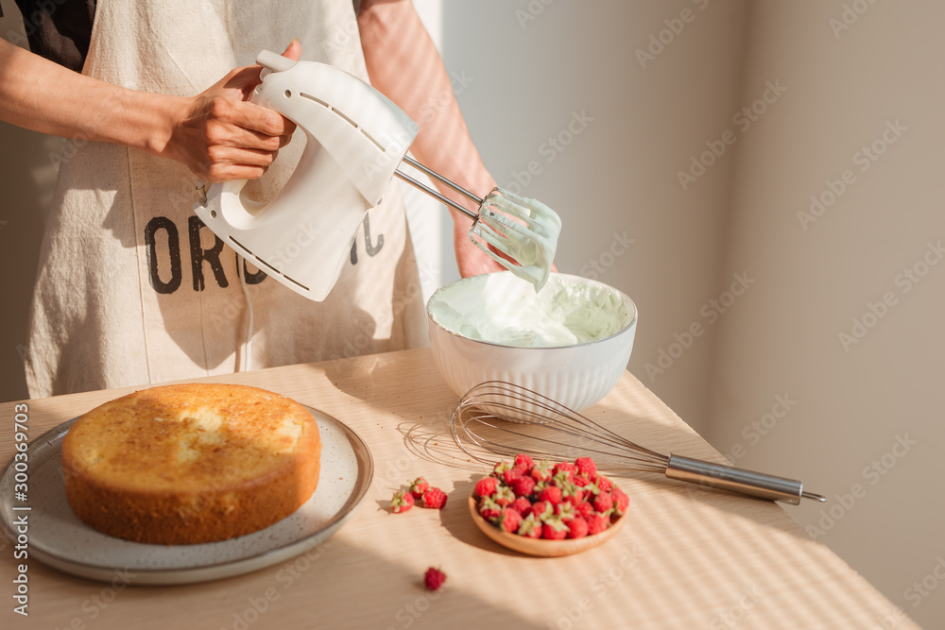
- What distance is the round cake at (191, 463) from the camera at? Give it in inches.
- 33.8 inches
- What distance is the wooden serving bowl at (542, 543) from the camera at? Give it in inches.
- 32.7 inches
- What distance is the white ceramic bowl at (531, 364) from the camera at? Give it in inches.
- 37.9 inches
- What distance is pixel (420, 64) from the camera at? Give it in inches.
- 50.5 inches
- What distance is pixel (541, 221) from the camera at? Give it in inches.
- 39.7 inches
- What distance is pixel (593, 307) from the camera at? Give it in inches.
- 43.4 inches
